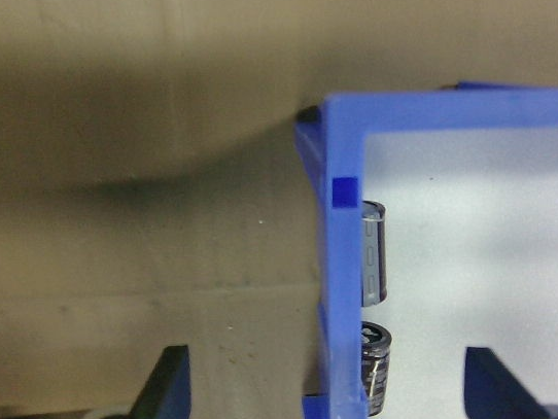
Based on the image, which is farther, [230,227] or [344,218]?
[230,227]

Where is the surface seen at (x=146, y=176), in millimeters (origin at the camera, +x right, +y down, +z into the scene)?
(-76, -19, 274)

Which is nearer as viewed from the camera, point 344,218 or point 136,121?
point 344,218

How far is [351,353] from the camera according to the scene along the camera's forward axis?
0.548 ft

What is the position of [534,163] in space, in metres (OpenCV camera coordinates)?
(0.150, -0.027, 0.278)

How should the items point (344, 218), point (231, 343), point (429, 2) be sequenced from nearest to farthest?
point (344, 218)
point (429, 2)
point (231, 343)

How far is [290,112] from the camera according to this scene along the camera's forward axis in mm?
268

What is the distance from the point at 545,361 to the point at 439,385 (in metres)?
0.073

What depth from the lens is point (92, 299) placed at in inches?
11.58

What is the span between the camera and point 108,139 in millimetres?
267

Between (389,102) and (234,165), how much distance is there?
5.61 inches

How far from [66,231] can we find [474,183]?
240 mm

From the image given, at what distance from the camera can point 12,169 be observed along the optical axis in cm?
26.8

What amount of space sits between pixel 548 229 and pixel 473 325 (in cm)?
7.6

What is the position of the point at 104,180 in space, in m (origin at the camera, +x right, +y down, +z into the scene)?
(-0.100, -0.017, 0.273)

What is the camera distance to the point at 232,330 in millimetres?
306

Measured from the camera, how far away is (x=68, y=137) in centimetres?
26.5

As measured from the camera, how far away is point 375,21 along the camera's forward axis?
0.842ft

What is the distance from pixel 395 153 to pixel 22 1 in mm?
213

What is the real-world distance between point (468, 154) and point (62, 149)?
0.755ft

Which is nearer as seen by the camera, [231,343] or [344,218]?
[344,218]

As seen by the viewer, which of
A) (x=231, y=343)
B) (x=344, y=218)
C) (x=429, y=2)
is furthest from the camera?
(x=231, y=343)

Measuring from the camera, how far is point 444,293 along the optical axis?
29.7cm
